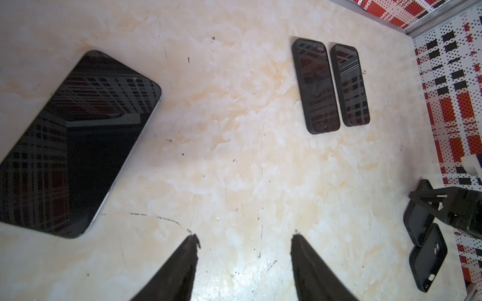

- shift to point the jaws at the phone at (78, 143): left by 14.0 cm; up by 2.7 cm
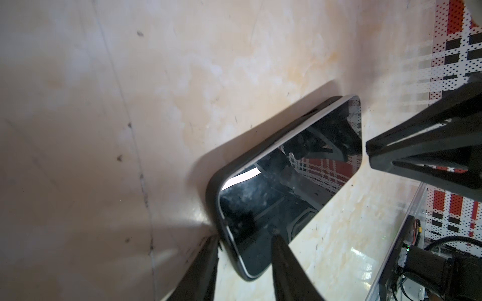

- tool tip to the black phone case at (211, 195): 3.4 cm
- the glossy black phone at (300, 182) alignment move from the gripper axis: right by 3.9 cm; up by 1.6 cm
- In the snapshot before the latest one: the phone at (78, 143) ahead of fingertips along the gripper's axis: 7.1 cm
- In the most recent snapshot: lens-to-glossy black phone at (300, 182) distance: 11.6 cm
